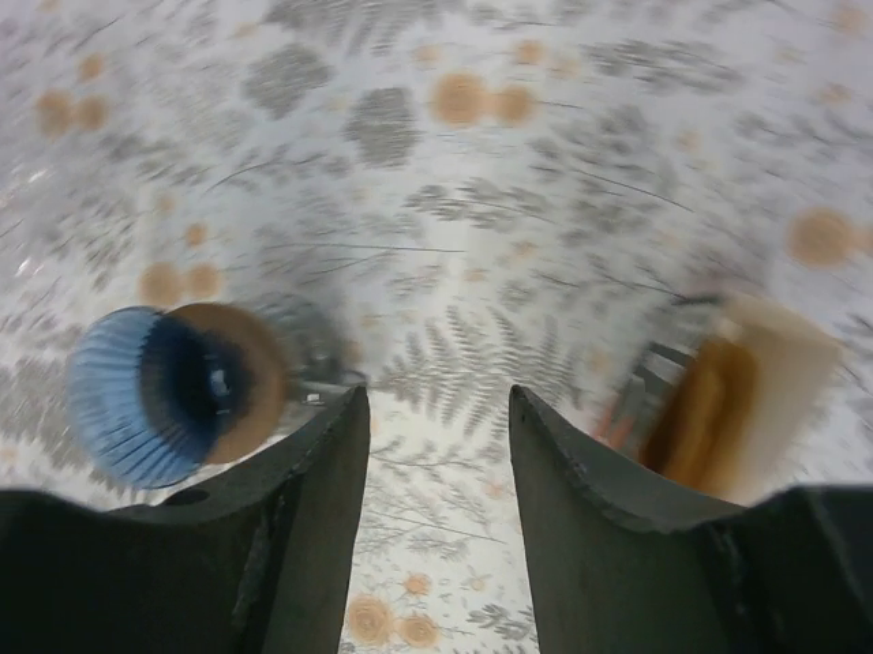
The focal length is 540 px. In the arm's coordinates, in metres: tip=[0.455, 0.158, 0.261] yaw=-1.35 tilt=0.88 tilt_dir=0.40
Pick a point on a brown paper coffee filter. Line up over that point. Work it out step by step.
Brown paper coffee filter: pixel (232, 323)
Going straight down, the gripper lands at: (512, 355)
Error right in the image ≈ -0.156 m
Error up in the image ≈ 0.025 m
Image right, in the arm's axes = (cos(yaw), sin(yaw)) = (cos(-1.35), sin(-1.35)) = (0.219, -0.976)
Image up, in the arm's axes = (-sin(yaw), cos(yaw)) = (0.976, 0.219)
Move = error right × image right + error up × image up = -0.156 × (0.219, -0.976) + 0.025 × (0.976, 0.219) = (-0.010, 0.158) m
Goal = tip + move = (0.455, 0.158) + (-0.010, 0.158) = (0.445, 0.316) m
Distance to move = √((-0.010)² + 0.158²) = 0.158 m
Lined up to begin with (within 0.02 m)? 0.158 ≥ 0.02, so no
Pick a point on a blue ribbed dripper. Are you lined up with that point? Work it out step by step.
Blue ribbed dripper: pixel (156, 388)
Going straight down, the gripper lands at: (512, 355)
Error right in the image ≈ -0.194 m
Error up in the image ≈ -0.013 m
Image right, in the arm's axes = (cos(yaw), sin(yaw)) = (cos(-1.35), sin(-1.35)) = (0.219, -0.976)
Image up, in the arm's axes = (-sin(yaw), cos(yaw)) = (0.976, 0.219)
Move = error right × image right + error up × image up = -0.194 × (0.219, -0.976) + (-0.013) × (0.976, 0.219) = (-0.055, 0.186) m
Goal = tip + move = (0.455, 0.158) + (-0.055, 0.186) = (0.400, 0.344) m
Distance to move = √((-0.055)² + 0.186²) = 0.194 m
Lined up (within 0.02 m)? 0.194 ≥ 0.02, so no
